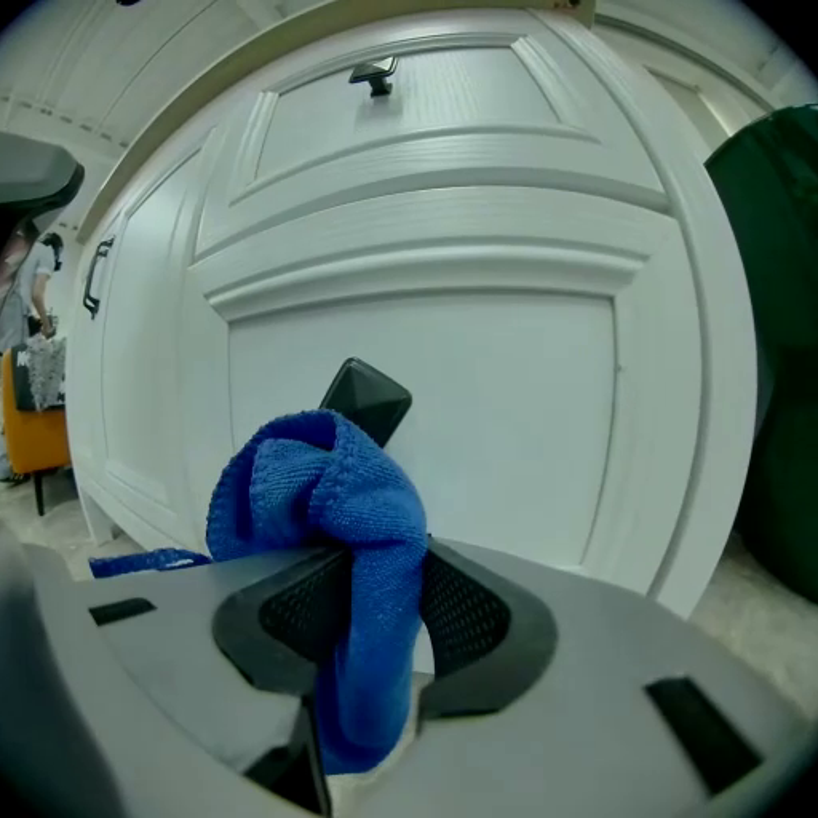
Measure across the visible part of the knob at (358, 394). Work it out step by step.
Physical span ≈ 3.0 cm
Endpoints: (333, 378), (400, 421)
Span in pixels = √((400 - 333)² + (421 - 378)²) = 80 px
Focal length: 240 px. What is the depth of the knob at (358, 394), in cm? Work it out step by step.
Depth = focal length · physical span / span in pixels = 240 · 3.0 / 80 = 9.0 cm
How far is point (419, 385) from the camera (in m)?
0.101
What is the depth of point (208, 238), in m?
0.120
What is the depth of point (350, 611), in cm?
8.2
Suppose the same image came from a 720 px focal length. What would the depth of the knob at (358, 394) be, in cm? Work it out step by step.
Depth = focal length · physical span / span in pixels = 720 · 3.0 / 80 = 27.0 cm
